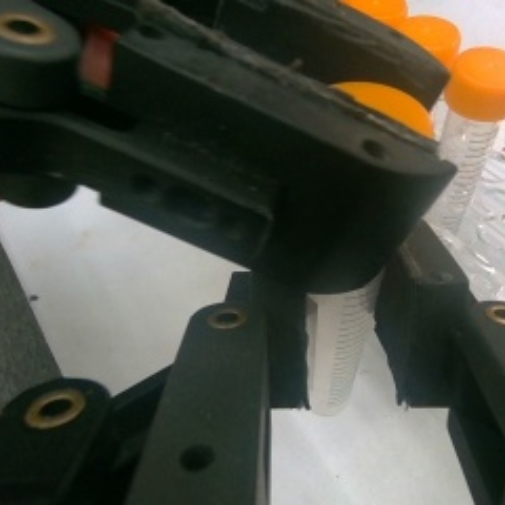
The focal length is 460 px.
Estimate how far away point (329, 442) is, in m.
0.182
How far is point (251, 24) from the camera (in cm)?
8.6
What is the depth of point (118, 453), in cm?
6.1
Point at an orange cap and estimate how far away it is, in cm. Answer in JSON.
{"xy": [489, 72], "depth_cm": 12.4}
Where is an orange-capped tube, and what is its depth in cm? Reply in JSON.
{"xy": [432, 32], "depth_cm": 13.6}
